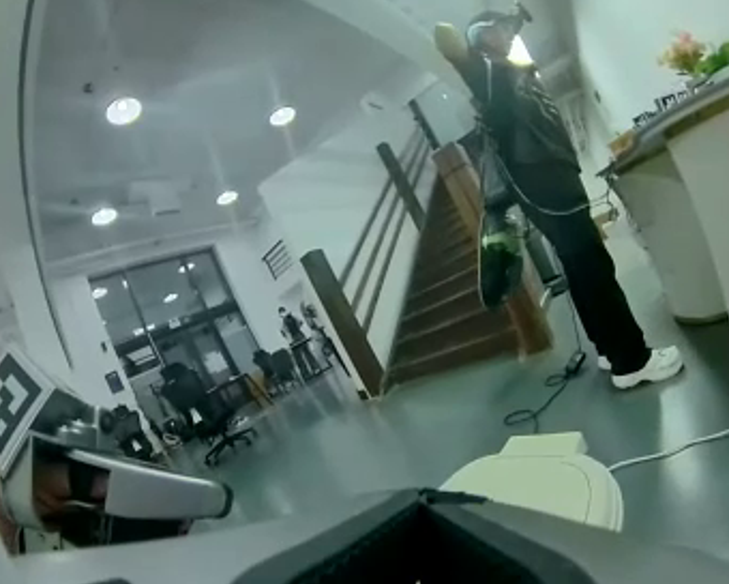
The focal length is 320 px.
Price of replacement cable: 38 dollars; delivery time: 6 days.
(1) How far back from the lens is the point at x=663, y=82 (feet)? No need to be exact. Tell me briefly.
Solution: 4 feet.
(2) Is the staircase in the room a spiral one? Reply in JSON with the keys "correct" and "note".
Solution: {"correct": false, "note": "The staircase is not a spiral; it is a straight flight of steps."}
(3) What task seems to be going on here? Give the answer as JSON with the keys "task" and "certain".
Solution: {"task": "Someone wearing headgear with cables is standing in an indoor space, perhaps setting up or running a recording or robot session, but no object is clearly being handled by the gripper", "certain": false}
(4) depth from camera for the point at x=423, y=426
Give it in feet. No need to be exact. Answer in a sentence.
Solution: That's 5 feet.
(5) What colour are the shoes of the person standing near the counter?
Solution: The shoes are white.
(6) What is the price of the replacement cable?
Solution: The replacement cable costs 38 dollars.
